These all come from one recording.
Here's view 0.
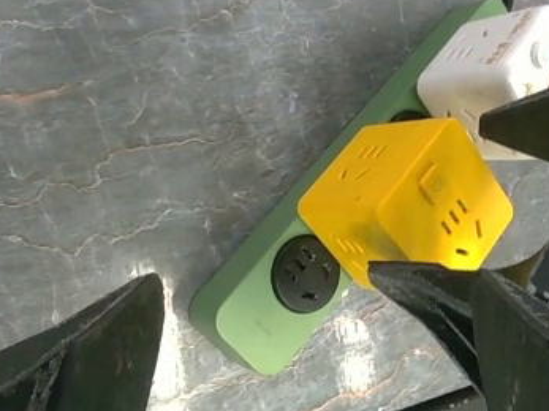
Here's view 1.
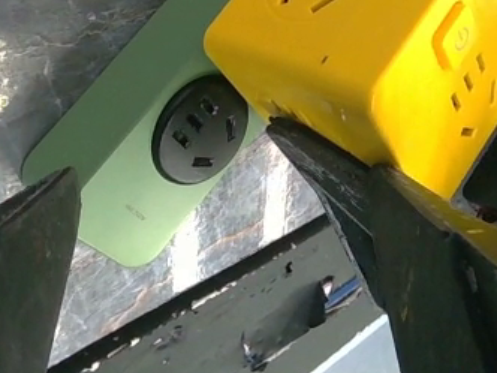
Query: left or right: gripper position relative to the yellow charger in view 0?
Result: left
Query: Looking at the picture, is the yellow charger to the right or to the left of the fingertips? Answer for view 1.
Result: right
